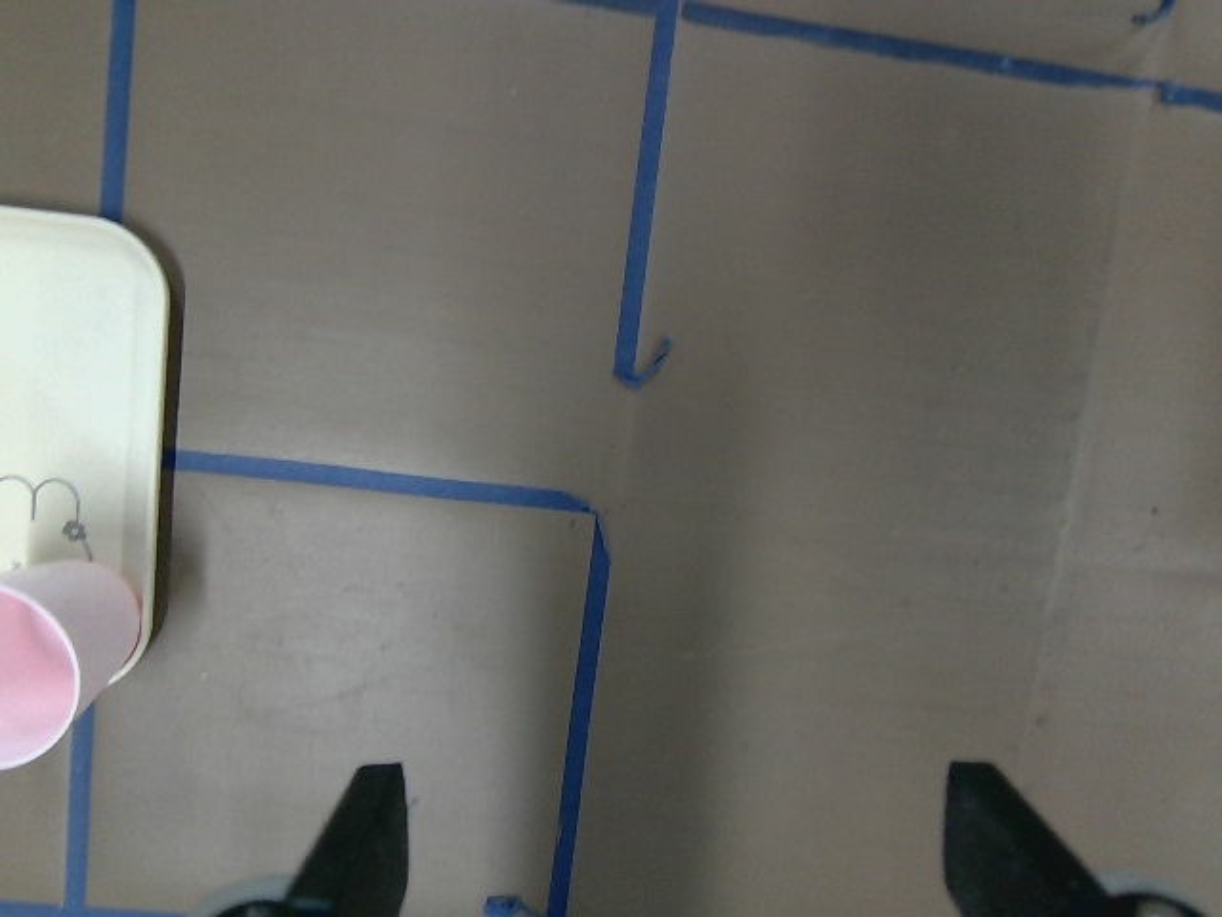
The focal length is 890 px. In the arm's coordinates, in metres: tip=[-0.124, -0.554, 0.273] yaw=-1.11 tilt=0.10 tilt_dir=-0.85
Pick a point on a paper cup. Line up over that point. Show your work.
Paper cup: at (69, 612)
Going straight down, the gripper lands at: (592, 529)
Gap right in the image: about -0.213 m
Gap up in the image: about -0.016 m
Image right, in the arm's axes = (cos(yaw), sin(yaw)) = (cos(-1.11), sin(-1.11)) = (0.445, -0.896)
Image up, in the arm's axes = (-sin(yaw), cos(yaw)) = (0.896, 0.445)
Move = gap right * image right + gap up * image up = -0.213 * (0.445, -0.896) + (-0.016) * (0.896, 0.445) = (-0.109, 0.184) m
New position = tip + move = (-0.124, -0.554) + (-0.109, 0.184) = (-0.233, -0.370) m
Length of the move = sqrt((-0.109)^2 + 0.184^2) = 0.214 m
Lined up before the move (within 0.02 m)? 0.214 >= 0.02, so no
